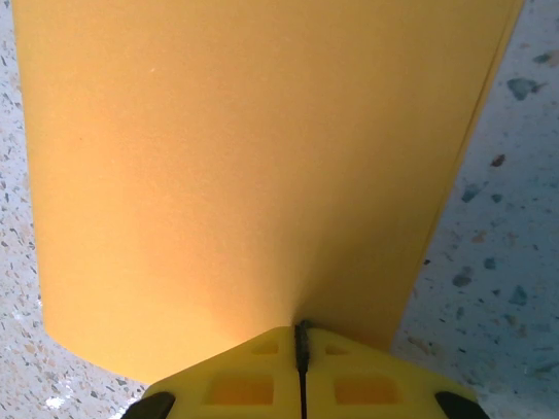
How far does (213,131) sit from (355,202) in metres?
0.033

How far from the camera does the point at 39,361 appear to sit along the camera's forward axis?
0.149 metres

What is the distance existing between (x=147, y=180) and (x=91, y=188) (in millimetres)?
19

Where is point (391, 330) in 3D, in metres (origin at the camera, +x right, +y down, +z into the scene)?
(0.023, 0.025, 0.083)

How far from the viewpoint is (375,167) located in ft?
0.237

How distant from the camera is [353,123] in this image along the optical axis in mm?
71

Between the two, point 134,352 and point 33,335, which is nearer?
point 134,352

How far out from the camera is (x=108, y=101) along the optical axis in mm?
93

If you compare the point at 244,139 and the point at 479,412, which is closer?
the point at 479,412

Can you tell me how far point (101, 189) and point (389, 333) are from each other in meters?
0.077

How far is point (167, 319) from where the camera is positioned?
109 millimetres

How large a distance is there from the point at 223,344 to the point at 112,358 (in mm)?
45

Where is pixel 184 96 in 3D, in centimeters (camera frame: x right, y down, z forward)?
(-2.0, -2.4, 8.4)

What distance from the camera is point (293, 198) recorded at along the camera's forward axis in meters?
0.081

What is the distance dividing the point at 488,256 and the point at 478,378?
0.087ft

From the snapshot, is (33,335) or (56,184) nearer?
(56,184)

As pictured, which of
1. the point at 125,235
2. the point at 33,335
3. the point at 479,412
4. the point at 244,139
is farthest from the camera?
the point at 33,335

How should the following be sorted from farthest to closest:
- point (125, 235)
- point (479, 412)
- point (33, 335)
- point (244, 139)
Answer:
point (33, 335) > point (125, 235) > point (244, 139) > point (479, 412)

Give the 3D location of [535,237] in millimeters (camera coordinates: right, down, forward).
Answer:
(43, 5, 65)

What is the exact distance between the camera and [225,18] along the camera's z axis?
0.075 metres

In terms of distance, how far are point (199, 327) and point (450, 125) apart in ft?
0.254

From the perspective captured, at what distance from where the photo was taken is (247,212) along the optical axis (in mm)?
87

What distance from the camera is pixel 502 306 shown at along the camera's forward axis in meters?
0.071
